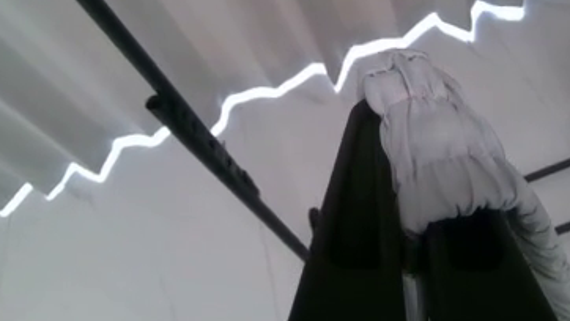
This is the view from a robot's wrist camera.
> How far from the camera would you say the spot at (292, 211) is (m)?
1.37 meters or so.
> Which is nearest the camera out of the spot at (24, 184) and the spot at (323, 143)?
The spot at (323, 143).
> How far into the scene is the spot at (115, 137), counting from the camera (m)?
About 1.68 meters.
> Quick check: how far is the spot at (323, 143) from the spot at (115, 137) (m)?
0.68 meters or so.
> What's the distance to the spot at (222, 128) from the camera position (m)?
About 1.60 meters.
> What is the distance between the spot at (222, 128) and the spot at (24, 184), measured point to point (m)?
Just about 0.65 meters.
